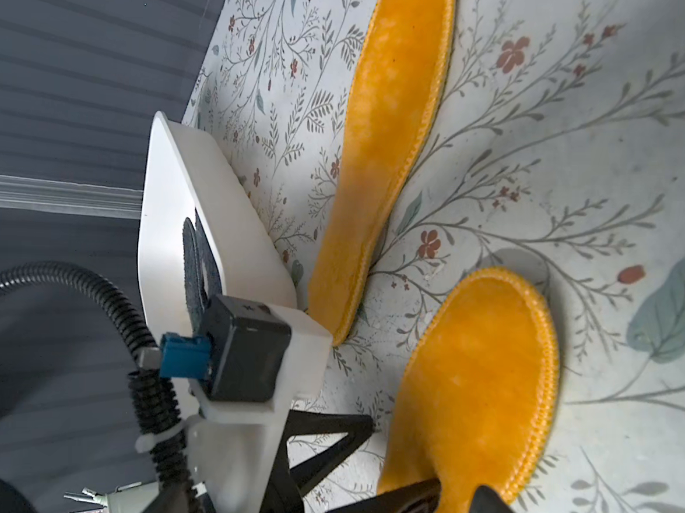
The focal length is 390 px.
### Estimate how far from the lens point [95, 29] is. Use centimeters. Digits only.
53.2

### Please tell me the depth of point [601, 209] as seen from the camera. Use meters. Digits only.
0.152

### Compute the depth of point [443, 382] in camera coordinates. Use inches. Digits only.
7.7

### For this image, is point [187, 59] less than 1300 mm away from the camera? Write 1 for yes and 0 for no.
1

